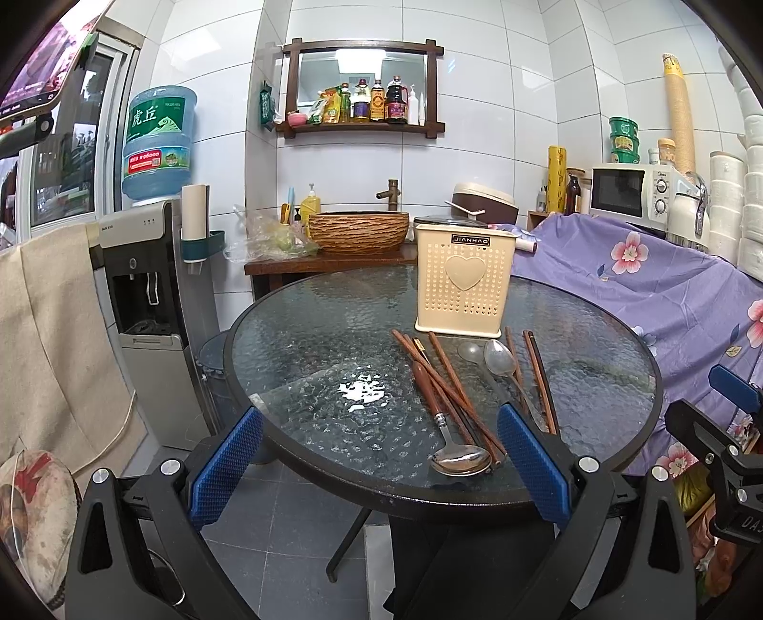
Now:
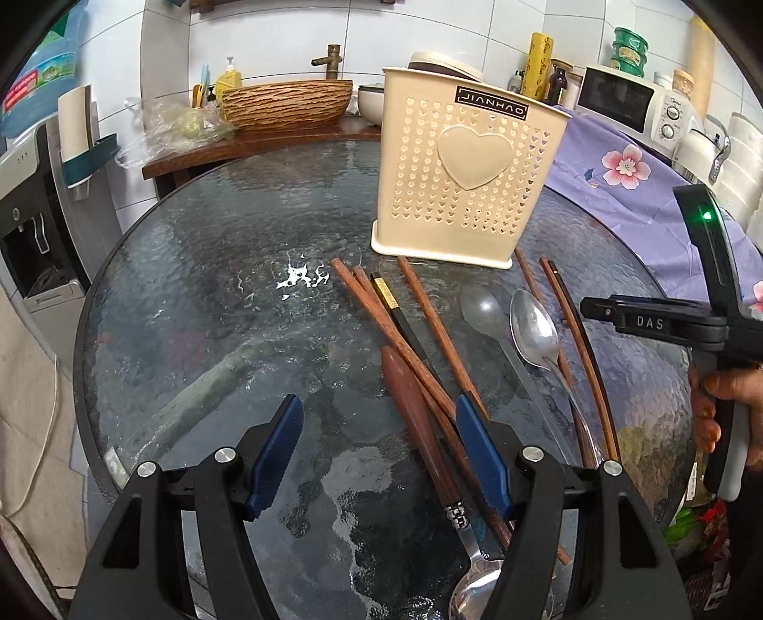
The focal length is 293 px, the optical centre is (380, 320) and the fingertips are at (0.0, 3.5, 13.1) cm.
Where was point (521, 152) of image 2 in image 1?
[490, 265]
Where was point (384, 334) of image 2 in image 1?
[414, 358]
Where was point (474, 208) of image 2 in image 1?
[469, 301]
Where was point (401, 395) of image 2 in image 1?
[422, 382]
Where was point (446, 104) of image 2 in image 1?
[447, 244]
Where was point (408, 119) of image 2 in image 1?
[429, 255]
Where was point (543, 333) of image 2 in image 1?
[502, 358]
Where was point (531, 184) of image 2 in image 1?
[501, 282]
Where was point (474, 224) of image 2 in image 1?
[470, 311]
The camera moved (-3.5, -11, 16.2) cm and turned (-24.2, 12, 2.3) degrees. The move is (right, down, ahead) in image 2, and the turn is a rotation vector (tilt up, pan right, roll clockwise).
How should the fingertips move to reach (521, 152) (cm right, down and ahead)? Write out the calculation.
Match in image 1: (490, 265)
Lens distortion: too large to triangulate
Estimated depth ≈ 17.1 cm
Right of the camera ≈ 10.4 cm
Down from the camera ≈ -12.3 cm
From the fingertips = (right, down, depth) − fingertips = (10.4, -12.3, 17.1) − (0.0, 3.5, 13.1) = (10.4, -15.8, 4.0) cm
Would closing now pinch that exact spot? no
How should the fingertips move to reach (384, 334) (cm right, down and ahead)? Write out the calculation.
Match in image 1: (414, 358)
Lens distortion: small
Corrected for the turn = (414, 358) rotated by (24.2, -12, -2.3) degrees = (351, 231)
Parallax in y = 231 − 334 = -103 px
Pixels from centre = 231 − 320 = -89 px
Depth = (focal length × move down − pixels from centre × move ahead) / parallax = (293 × (-11) − (-89) × 16.2) / (-103) = (-3223 − (-1441.8)) / (-103) = -1781.2 / (-103) = 17.3 cm
Right of the camera = (x − centre x) × depth / focal length = (384 − 380) × 17.3 / 293 = 0.2 cm
Down from the camera = (y − centre y) × depth / focal length = (334 − 320) × 17.3 / 293 = 0.8 cm
From the fingertips = (right, down, depth) − fingertips = (0.2, 0.8, 17.3) − (0.0, 3.5, 13.1) = (0.2, -2.7, 4.2) cm
Would closing now pinch that exact spot? no
